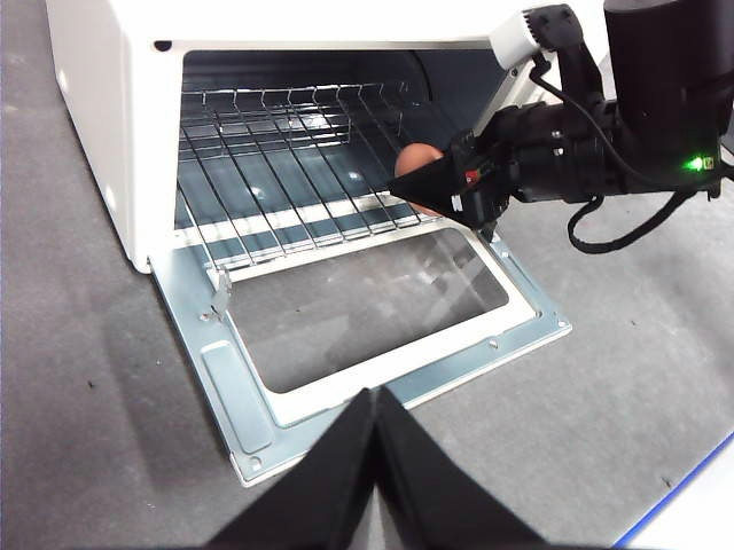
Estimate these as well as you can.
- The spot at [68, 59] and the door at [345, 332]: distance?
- 0.271 meters.
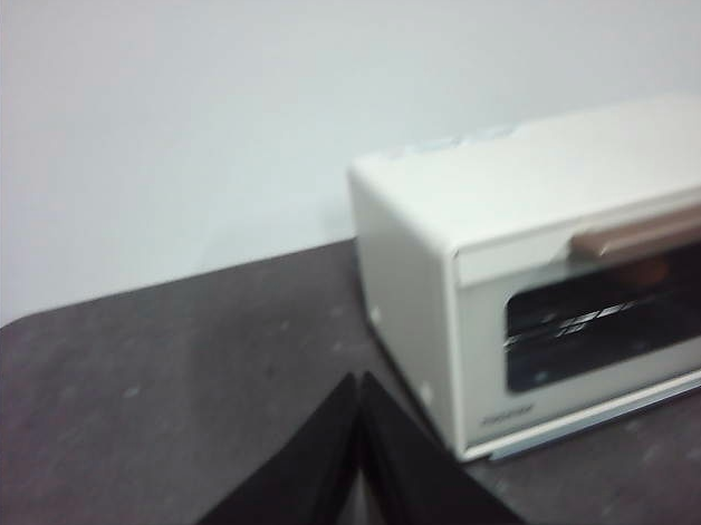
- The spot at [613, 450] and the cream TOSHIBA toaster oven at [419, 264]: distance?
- 0.223 meters.
